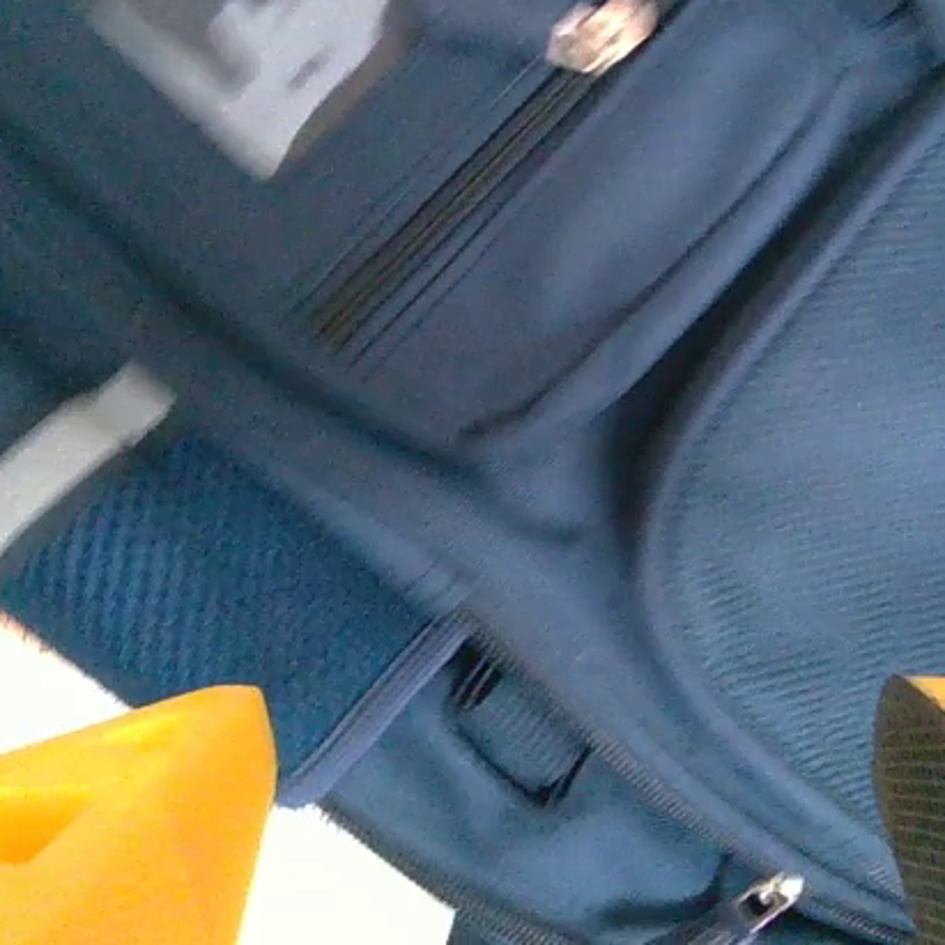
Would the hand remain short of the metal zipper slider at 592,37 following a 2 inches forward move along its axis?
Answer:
yes
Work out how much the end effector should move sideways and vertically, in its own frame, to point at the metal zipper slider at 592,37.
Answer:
right by 0.1 inches / up by 2.3 inches
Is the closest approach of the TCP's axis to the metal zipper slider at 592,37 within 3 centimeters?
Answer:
no
